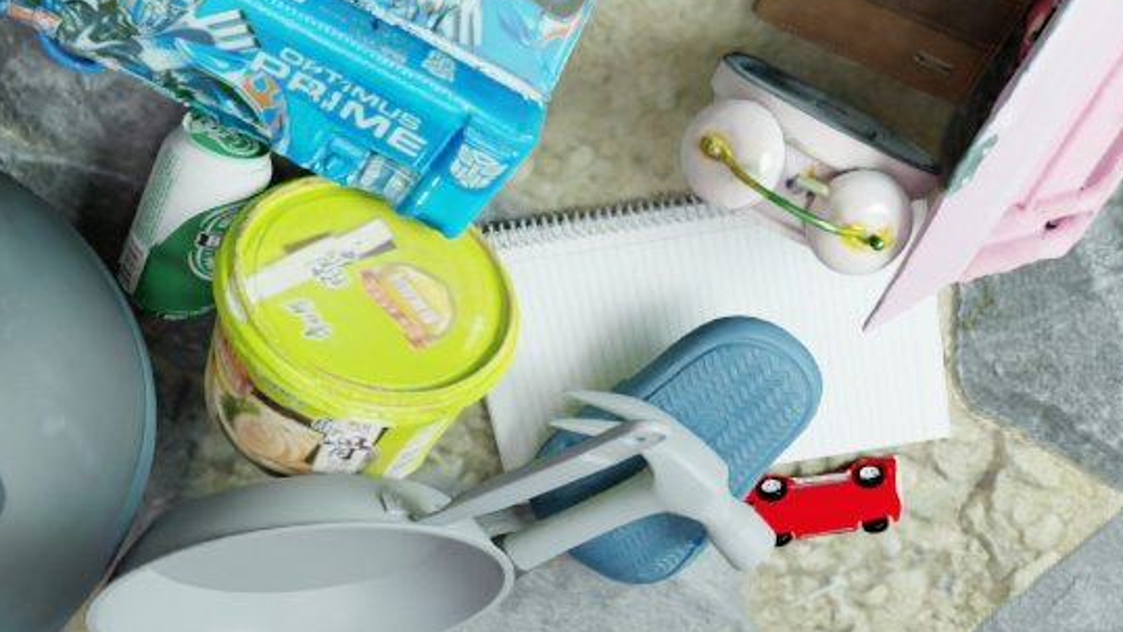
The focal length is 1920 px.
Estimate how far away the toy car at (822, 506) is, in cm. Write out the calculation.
Opposite edges: (743, 499), (898, 477)
True size across the line of sight ~ 8.7 cm
Size in the image = sqrt((898 - 743)**2 + (499 - 477)**2) = 157 px
Depth = focal length * true size / size in the image = 1920 * 8.7 / 157 = 106.4 cm
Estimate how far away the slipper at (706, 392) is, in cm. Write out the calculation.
Opposite edges: (781, 327), (579, 562)
True size across the line of sight ~ 16.3 cm
Size in the image = sqrt((781 - 579)**2 + (562 - 327)**2) = 310 px
Depth = focal length * true size / size in the image = 1920 * 16.3 / 310 = 101.0 cm
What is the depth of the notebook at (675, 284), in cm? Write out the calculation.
Opposite edges: (487, 394), (949, 385)
True size across the line of sight ~ 24.6 cm
Size in the image = sqrt((949 - 487)**2 + (394 - 385)**2) = 462 px
Depth = focal length * true size / size in the image = 1920 * 24.6 / 462 = 102.2 cm
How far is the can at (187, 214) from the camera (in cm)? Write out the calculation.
Opposite edges: (231, 129), (145, 314)
True size across the line of sight ~ 10.0 cm
Size in the image = sqrt((231 - 145)**2 + (314 - 129)**2) = 204 px
Depth = focal length * true size / size in the image = 1920 * 10.0 / 204 = 94.1 cm
